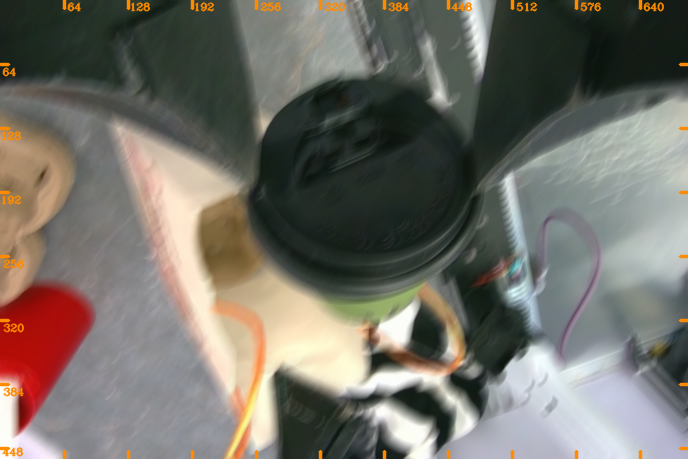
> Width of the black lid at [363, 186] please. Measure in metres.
0.08
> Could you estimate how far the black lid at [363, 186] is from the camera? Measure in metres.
0.14
